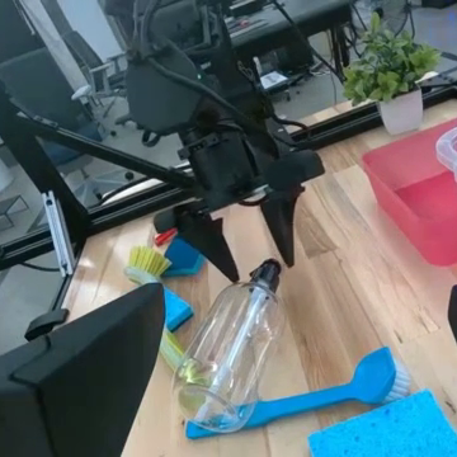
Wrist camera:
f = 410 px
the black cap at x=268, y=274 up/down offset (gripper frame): 139 millimetres down
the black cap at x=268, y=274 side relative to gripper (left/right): Left
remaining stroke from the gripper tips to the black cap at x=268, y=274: 290 millimetres
